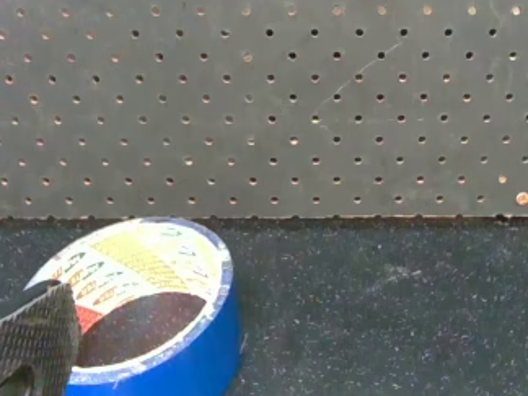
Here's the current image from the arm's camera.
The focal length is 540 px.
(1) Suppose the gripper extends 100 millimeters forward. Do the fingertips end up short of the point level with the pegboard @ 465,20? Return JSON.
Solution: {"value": true}
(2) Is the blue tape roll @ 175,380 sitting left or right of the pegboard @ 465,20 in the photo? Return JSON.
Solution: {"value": "left"}
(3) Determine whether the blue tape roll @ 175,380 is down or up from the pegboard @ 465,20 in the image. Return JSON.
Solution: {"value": "down"}
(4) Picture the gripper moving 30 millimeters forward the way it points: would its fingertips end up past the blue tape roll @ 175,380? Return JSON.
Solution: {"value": false}
